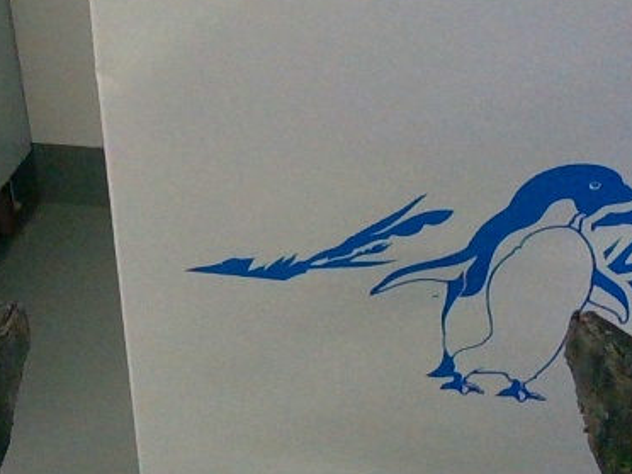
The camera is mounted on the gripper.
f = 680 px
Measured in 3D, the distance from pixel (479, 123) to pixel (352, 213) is 65 millimetres.
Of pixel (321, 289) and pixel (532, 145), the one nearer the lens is pixel (532, 145).
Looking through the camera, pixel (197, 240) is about 313 millimetres away.
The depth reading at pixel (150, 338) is 354 millimetres.
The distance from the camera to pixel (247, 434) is 386 millimetres.
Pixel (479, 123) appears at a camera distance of 267 millimetres.
